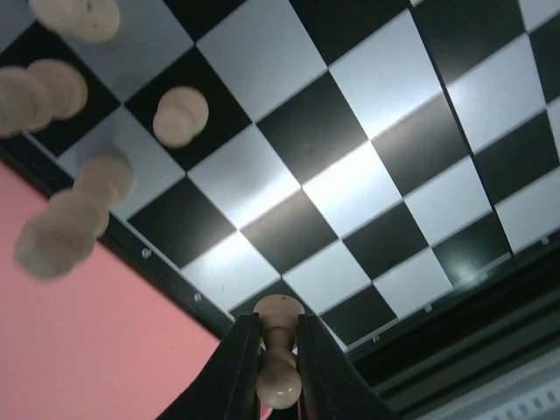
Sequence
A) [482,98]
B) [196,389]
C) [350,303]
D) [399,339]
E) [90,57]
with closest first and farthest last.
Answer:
1. [196,389]
2. [90,57]
3. [482,98]
4. [350,303]
5. [399,339]

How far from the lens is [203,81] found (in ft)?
0.374

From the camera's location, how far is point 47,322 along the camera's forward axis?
16.8cm

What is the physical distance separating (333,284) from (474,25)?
0.116 metres

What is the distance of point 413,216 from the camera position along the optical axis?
15.0 cm

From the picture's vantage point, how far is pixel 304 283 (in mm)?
160

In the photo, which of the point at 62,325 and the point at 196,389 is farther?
the point at 62,325

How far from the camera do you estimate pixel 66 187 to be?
0.125 m

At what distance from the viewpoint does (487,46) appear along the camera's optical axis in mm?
120

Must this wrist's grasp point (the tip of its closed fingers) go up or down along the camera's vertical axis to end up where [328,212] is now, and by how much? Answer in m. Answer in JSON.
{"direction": "up", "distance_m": 0.034}

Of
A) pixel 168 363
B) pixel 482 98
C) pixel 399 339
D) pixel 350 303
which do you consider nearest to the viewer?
pixel 482 98

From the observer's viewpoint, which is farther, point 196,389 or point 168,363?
point 168,363

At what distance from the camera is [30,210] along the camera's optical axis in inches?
5.36

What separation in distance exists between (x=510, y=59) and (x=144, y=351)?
21.3 centimetres

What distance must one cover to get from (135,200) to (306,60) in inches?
3.19

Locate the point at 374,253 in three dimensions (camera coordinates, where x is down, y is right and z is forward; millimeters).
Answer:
(19, 45, 157)

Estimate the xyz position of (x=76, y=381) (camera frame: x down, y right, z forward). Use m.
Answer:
(0.094, -0.111, 0.188)

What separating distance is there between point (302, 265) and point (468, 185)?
0.262ft

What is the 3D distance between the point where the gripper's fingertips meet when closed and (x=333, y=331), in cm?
9.1

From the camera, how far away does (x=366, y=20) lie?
0.112 meters

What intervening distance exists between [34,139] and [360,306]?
0.507 ft

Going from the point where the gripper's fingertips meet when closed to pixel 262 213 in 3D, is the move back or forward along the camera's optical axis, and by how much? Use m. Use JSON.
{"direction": "forward", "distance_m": 0.045}

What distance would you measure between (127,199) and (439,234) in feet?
0.443

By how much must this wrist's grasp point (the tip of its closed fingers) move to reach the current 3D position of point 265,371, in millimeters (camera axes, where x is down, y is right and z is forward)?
(5, -4, -11)

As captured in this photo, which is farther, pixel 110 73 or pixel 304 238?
pixel 304 238

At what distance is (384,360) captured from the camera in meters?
0.234

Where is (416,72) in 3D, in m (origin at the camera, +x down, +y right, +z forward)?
(-0.050, 0.050, 0.121)
